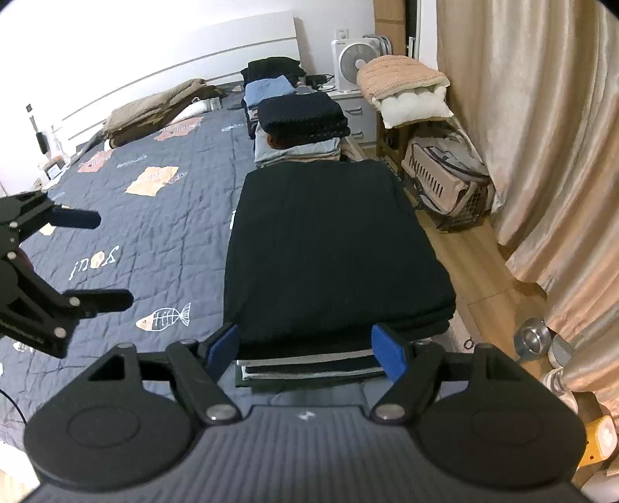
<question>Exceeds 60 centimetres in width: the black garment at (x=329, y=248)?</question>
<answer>No.</answer>
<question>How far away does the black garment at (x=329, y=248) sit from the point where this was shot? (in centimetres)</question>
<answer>34.1</answer>
